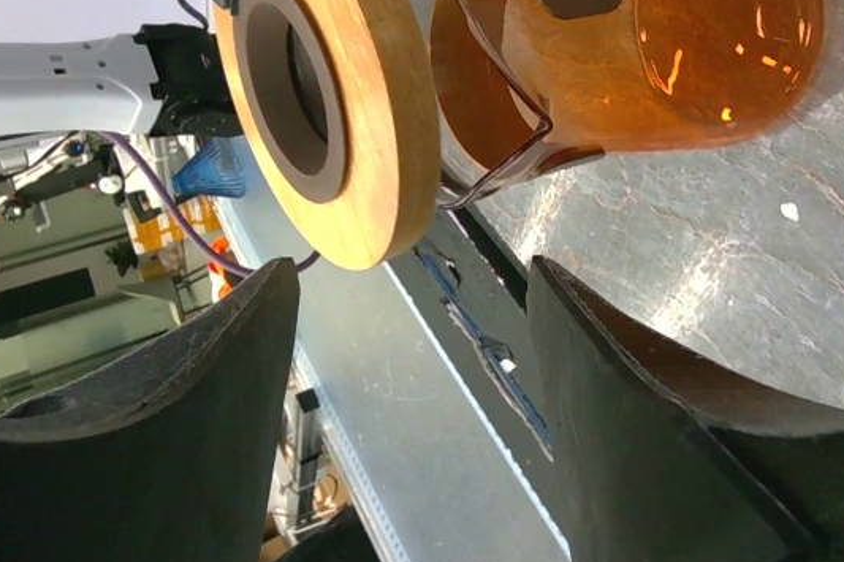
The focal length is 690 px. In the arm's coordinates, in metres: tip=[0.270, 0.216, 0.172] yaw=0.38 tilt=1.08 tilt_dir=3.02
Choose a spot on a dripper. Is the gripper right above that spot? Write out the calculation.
Dripper: at (377, 81)
Where the gripper would land: (832, 133)
Gap right in the picture ≈ -0.008 m
Gap up in the picture ≈ 0.041 m
Picture right, in the arm's axes = (cos(yaw), sin(yaw)) = (cos(0.38), sin(0.38)) = (0.929, 0.371)
Picture up, in the arm's axes = (-sin(yaw), cos(yaw)) = (-0.371, 0.929)
Move = gap right × picture right + gap up × picture up = -0.008 × (0.929, 0.371) + 0.041 × (-0.371, 0.929) = (-0.023, 0.035) m
Goal = tip + move = (0.270, 0.216) + (-0.023, 0.035) = (0.247, 0.251) m
Length of the move = √((-0.023)² + 0.035²) = 0.042 m
Lined up (within 0.02 m)? 0.042 ≥ 0.02, so no
